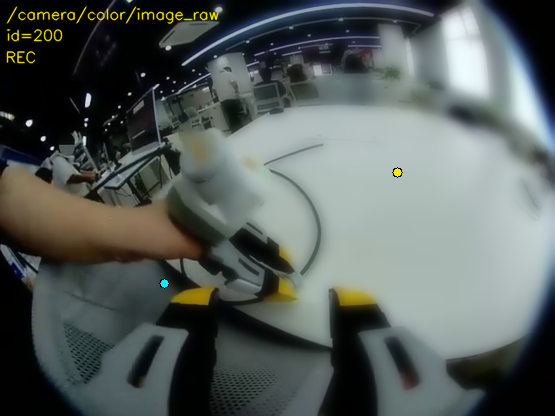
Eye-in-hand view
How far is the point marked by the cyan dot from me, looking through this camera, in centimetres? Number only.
29.0
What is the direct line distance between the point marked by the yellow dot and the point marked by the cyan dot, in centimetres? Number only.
57.2
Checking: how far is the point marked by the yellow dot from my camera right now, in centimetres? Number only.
37.0
